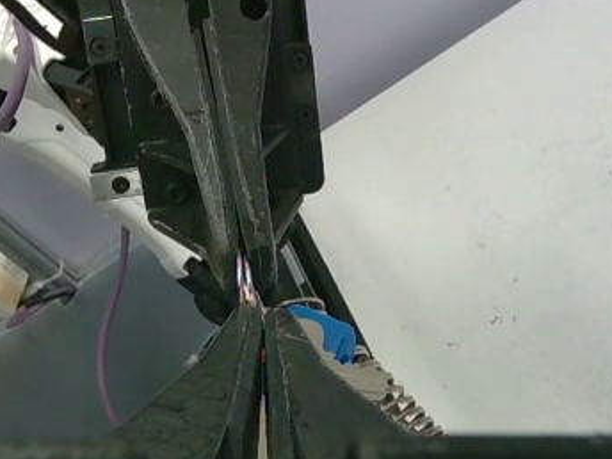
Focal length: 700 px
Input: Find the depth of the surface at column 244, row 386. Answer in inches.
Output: 4.1 inches
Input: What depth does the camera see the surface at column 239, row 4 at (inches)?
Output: 7.7 inches
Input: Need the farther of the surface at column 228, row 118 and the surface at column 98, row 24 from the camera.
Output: The surface at column 98, row 24
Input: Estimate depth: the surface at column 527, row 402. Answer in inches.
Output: 21.7 inches
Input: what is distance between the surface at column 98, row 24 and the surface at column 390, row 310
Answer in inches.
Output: 19.5 inches
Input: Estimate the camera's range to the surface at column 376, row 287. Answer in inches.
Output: 27.2 inches
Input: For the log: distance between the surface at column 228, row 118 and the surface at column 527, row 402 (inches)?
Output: 17.7 inches
